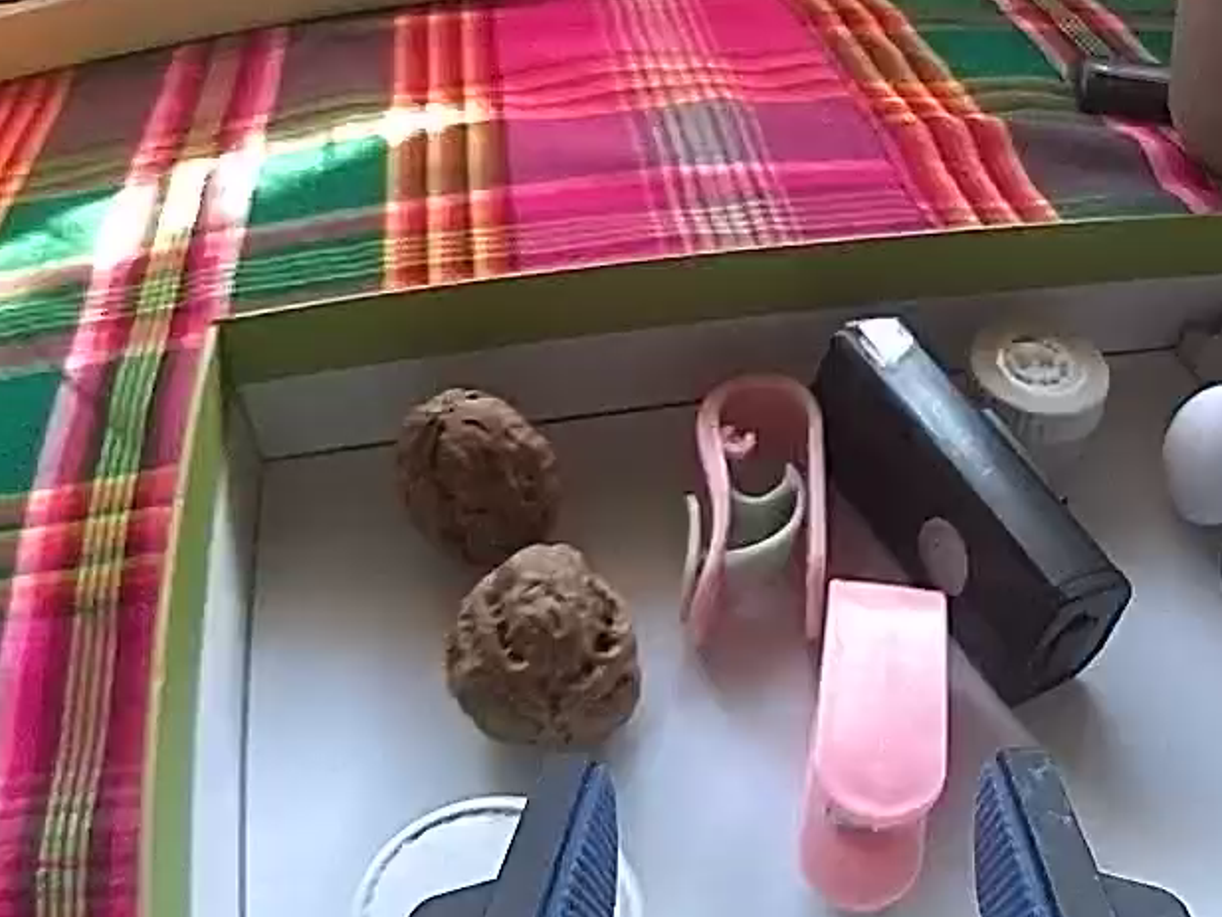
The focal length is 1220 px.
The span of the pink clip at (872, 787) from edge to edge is 0.7 inches.
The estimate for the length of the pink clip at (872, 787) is 1.9 inches.
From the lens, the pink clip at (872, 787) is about 6.0 inches away.
